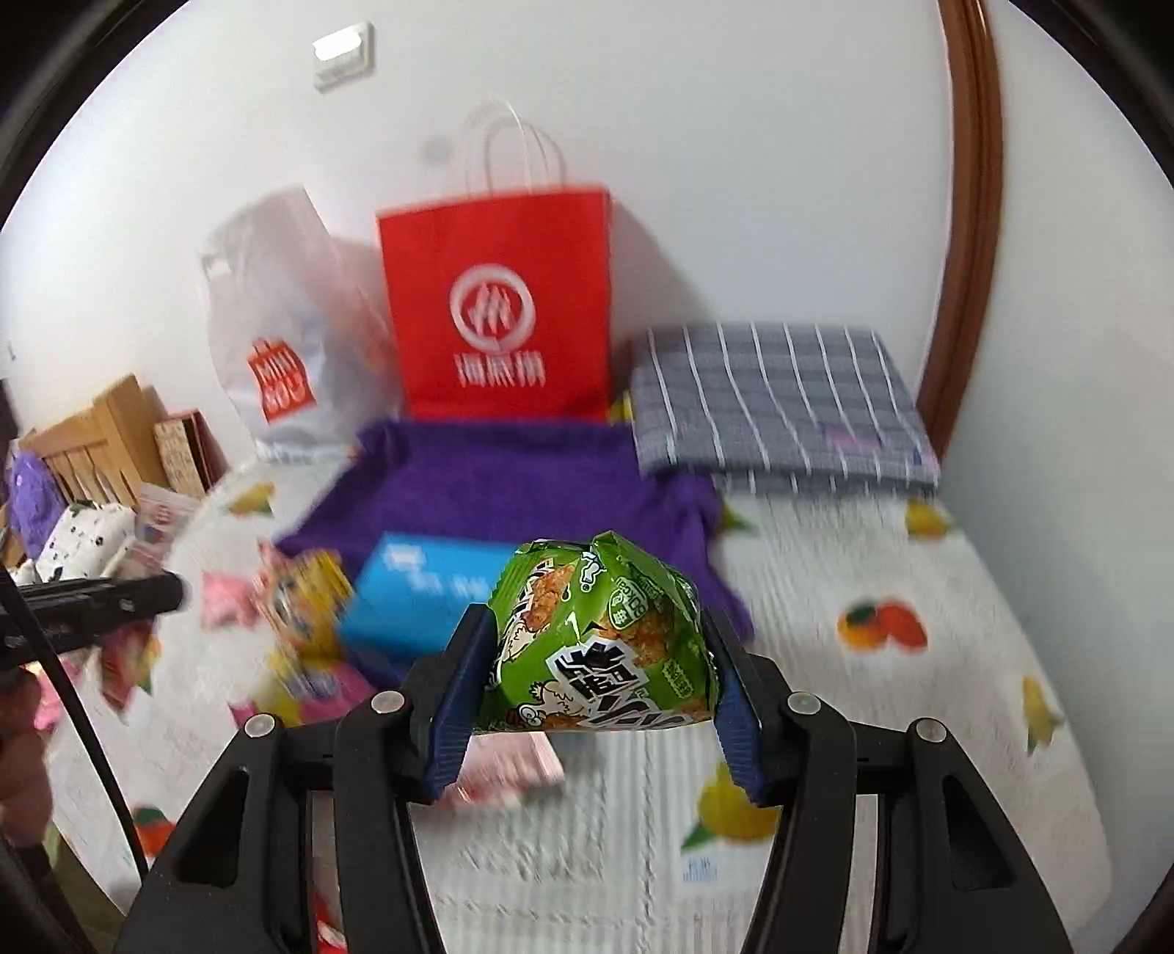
Operator: Comparing the red bag near (499, 286) with the packet near (601, 643), is it an error to call the red bag near (499, 286) the larger one?
Robot: No
Operator: Pulling the grey checked cloth near (797, 409) toward the side edge of the photo it's closest to: left or right?
Robot: Right
